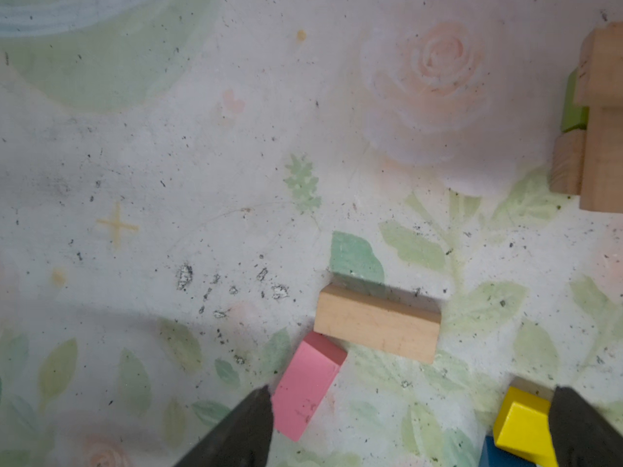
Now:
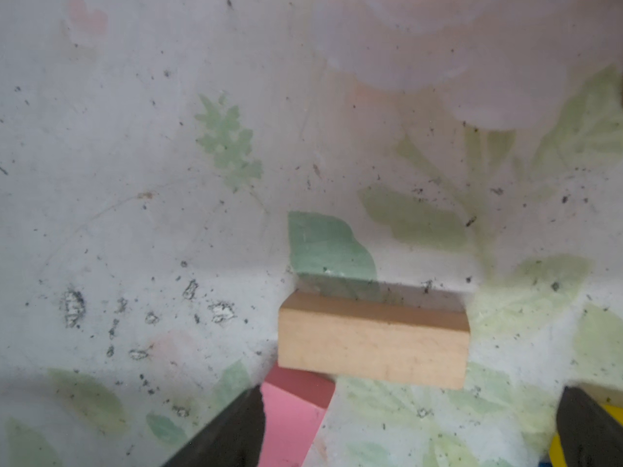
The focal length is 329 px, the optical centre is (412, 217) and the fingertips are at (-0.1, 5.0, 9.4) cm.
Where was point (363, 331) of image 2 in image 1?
[371, 314]
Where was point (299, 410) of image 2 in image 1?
[321, 364]
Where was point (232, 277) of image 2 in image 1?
[290, 269]
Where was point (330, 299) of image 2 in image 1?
[352, 292]
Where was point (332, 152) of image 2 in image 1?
[365, 197]
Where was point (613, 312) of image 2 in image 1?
[542, 327]
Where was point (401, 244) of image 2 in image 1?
[402, 261]
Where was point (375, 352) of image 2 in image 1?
[377, 329]
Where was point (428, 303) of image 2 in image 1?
[416, 303]
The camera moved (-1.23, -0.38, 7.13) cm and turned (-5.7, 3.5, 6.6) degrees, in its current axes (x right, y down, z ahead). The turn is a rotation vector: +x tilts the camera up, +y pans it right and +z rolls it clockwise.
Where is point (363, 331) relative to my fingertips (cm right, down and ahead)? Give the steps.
In image 1: (371, 314)
Lens distortion: small
Corrected for the turn = (371, 314) rotated by (5.7, -3.5, -6.6) degrees = (361, 285)
Shift in y = 285 - 331 = -46 px
Pixels from centre = 285 - 217 = 68 px
Depth = (focal length * move down - pixels from centre * move ahead) / shift = (329 * (-0.38) - 68 * 7.13) / (-46) = (-125.02 - 484.84) / (-46) = -609.86 / (-46) = 13.3 cm
Right of the camera: about -2.0 cm
Down from the camera: about 4.3 cm
Offset = (right, down, depth) - fingertips = (-2.0, 4.3, 13.3) - (-0.1, 5.0, 9.4) = (-1.9, -0.7, 3.9) cm
Between the fingers? no
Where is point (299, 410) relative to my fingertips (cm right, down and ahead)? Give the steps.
In image 1: (321, 364)
Lens distortion: small
Corrected for the turn = (321, 364) rotated by (5.7, -3.5, -6.6) degrees = (319, 339)
Shift in y = 339 - 410 = -71 px
Pixels from centre = 339 - 217 = 122 px
Depth = (focal length * move down - pixels from centre * move ahead) / shift = (329 * (-0.38) - 122 * 7.13) / (-71) = (-125.02 - 869.86) / (-71) = -994.88 / (-71) = 14.0 cm
Right of the camera: about -4.8 cm
Down from the camera: about 7.7 cm
Offset = (right, down, depth) - fingertips = (-4.8, 7.7, 14.0) - (-0.1, 5.0, 9.4) = (-4.7, 2.7, 4.6) cm
Between the fingers? no
